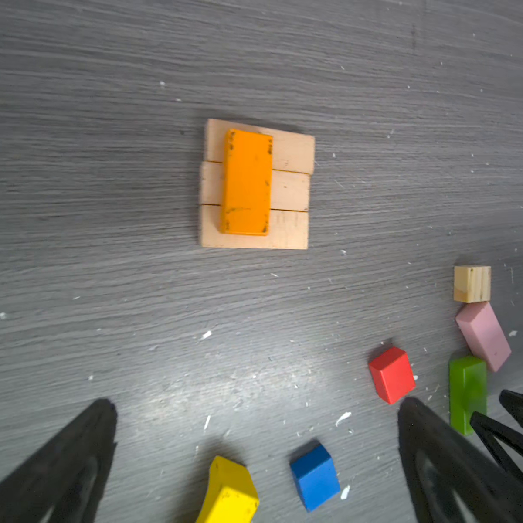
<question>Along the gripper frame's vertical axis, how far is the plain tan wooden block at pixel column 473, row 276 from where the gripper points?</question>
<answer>down 1.9 inches</answer>
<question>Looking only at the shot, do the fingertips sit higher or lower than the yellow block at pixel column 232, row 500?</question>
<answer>higher</answer>
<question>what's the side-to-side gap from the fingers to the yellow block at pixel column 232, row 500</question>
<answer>left 0.4 inches</answer>
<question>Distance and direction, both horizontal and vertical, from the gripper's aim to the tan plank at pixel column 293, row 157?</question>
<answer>right 1.2 inches, then up 2.0 inches</answer>
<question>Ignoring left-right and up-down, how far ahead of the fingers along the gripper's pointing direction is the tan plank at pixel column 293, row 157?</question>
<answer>5.7 inches</answer>
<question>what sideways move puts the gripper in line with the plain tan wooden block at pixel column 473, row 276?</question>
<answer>right 7.9 inches</answer>
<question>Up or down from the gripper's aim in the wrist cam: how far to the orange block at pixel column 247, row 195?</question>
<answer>up 1.5 inches</answer>
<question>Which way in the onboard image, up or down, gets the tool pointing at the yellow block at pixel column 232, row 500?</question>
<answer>down</answer>
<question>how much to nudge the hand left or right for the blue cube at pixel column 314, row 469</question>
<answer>right 1.9 inches</answer>
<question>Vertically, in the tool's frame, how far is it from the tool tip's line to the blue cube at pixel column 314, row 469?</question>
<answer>down 5.6 inches</answer>
